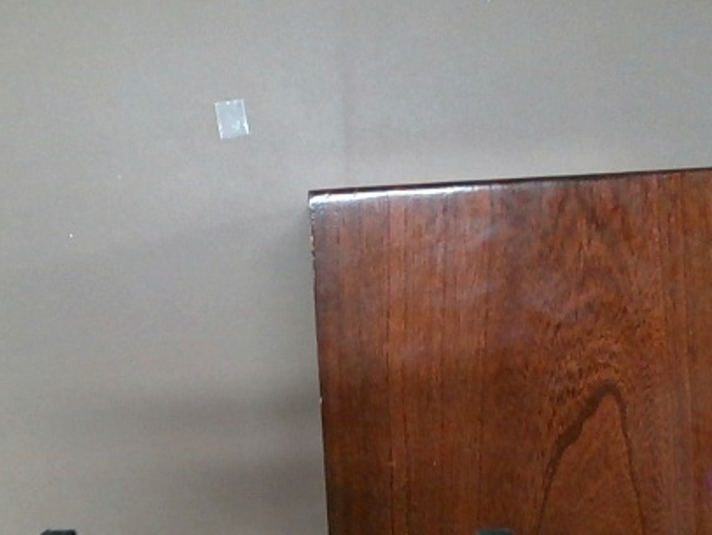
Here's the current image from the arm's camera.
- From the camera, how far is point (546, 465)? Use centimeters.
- I'd estimate 38 cm.
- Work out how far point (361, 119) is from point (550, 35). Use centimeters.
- It comes to 17 cm.
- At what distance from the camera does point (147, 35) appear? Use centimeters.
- About 55 cm.
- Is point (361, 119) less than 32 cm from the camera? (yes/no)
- No
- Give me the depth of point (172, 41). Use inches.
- 22 in from the camera.
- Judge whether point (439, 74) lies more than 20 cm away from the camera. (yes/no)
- Yes
